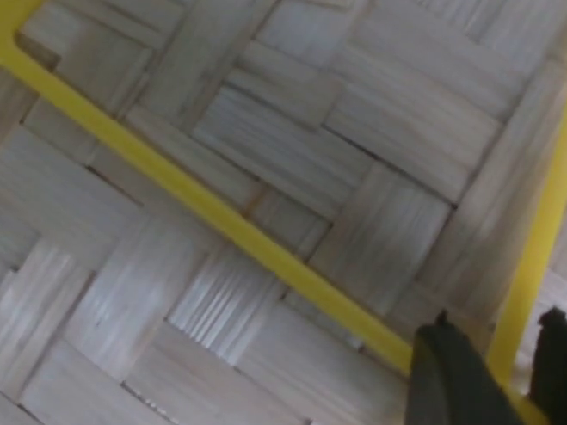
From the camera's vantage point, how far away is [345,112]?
204mm

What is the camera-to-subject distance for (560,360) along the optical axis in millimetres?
118

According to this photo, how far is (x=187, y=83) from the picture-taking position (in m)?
0.20

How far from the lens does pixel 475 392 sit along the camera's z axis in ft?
0.34

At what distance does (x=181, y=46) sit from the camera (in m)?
0.20

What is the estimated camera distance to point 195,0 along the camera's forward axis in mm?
199
